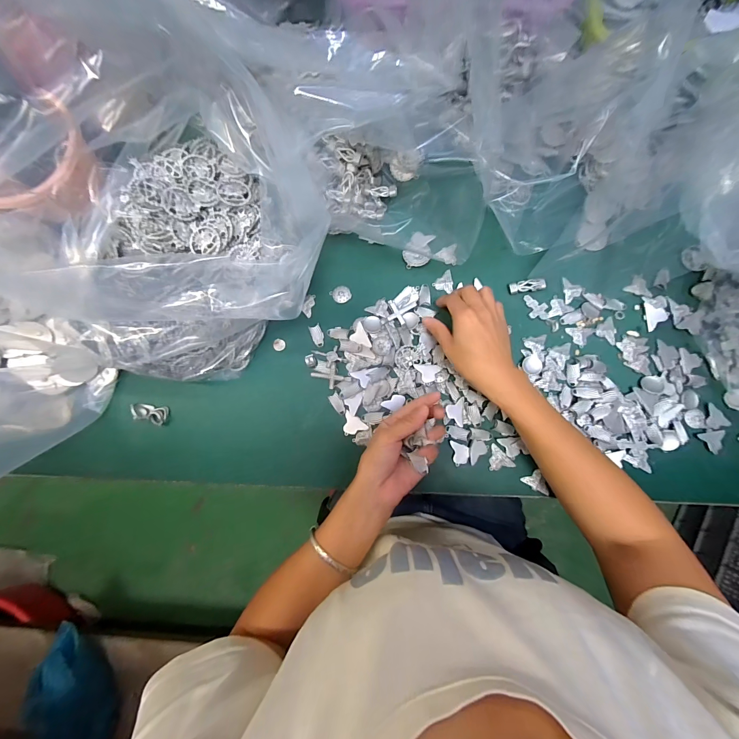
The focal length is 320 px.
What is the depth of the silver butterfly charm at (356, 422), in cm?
40.4
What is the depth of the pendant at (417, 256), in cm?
43.2
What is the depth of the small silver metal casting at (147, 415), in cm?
40.6
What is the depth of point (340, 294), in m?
0.43
